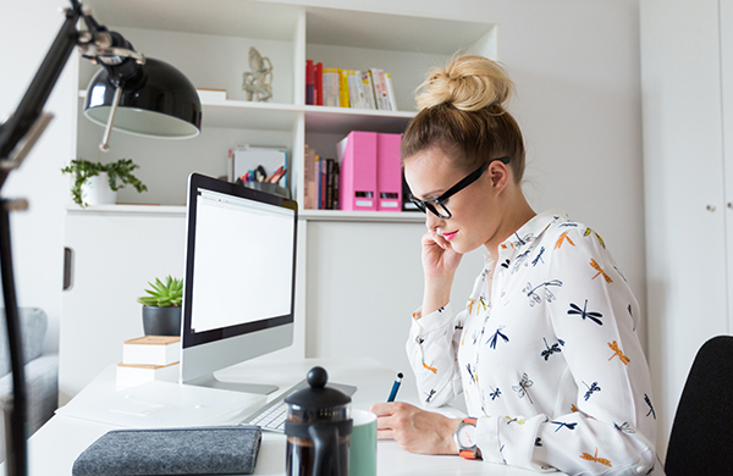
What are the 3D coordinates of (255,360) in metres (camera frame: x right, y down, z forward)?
(-0.33, 0.37, 1.55)

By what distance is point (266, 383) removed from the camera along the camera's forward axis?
1.21 m

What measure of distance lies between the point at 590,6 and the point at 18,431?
108 inches

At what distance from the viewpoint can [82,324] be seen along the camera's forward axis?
75.9 inches

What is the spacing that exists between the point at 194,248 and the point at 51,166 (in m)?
1.85

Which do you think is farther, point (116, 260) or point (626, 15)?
point (626, 15)

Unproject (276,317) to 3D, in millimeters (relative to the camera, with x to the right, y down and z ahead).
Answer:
(-230, 205, 1326)

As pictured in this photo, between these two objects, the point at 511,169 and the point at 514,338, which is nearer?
the point at 514,338

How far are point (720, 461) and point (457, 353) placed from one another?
1.87ft

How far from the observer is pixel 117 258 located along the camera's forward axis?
1.96 meters

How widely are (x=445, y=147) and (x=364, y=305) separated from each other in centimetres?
123

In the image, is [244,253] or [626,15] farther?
[626,15]

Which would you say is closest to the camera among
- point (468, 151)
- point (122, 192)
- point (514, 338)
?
point (514, 338)

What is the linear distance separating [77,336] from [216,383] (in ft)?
3.49

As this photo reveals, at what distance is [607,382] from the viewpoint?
753 millimetres

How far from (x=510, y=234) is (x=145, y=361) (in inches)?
33.2

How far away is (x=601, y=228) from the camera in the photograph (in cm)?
240

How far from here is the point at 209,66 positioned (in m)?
2.44

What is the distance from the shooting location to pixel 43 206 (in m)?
2.40

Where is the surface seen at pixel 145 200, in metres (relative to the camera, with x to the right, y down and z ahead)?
(-1.00, -0.17, 2.34)

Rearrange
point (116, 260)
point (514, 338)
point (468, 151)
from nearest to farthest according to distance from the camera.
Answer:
1. point (514, 338)
2. point (468, 151)
3. point (116, 260)

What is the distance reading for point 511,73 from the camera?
2318 millimetres

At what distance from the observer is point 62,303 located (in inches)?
75.5
